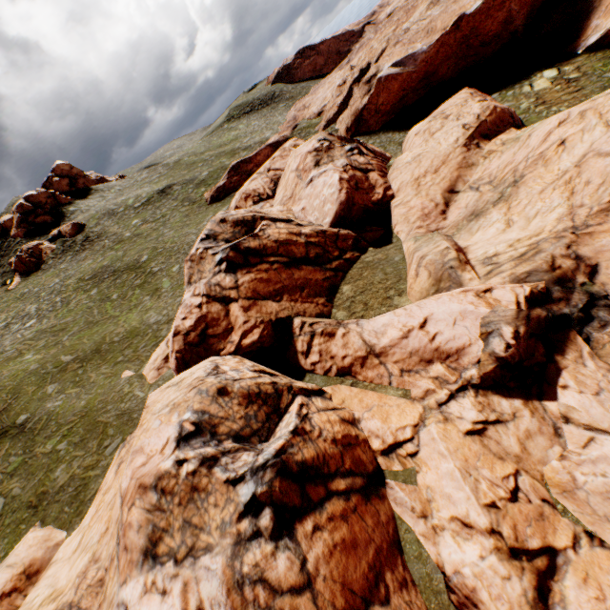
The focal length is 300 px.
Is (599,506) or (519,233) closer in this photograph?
(599,506)

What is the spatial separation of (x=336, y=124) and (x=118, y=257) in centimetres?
3764

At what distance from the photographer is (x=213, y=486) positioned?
418 inches

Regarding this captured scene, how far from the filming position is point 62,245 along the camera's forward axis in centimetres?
4925

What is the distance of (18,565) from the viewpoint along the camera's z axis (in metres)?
15.1

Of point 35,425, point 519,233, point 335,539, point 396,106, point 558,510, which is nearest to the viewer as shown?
point 335,539

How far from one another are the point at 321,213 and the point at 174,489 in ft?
76.9

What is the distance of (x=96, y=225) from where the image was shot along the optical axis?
50.9 m

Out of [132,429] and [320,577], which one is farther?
[132,429]

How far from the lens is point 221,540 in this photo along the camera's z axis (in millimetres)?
9750

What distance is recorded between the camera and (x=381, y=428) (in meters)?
14.9

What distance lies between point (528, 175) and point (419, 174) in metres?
8.65

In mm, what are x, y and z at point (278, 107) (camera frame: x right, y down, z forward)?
(-5699, -43000, 66312)

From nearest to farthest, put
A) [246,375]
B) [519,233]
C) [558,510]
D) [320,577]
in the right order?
[320,577] < [558,510] < [246,375] < [519,233]

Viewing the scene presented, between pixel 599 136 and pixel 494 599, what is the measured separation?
71.2 ft

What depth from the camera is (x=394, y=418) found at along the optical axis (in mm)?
14953

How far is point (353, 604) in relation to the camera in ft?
30.3

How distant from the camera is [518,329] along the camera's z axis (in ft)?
44.8

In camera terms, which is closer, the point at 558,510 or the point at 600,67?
the point at 558,510

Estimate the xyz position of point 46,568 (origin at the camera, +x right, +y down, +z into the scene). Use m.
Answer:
(-13.15, 13.39, 15.50)

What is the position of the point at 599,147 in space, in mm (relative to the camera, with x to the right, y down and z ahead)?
(15546, -8340, 16125)

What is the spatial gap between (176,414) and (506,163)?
1027 inches

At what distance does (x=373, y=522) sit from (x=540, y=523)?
18.8 feet
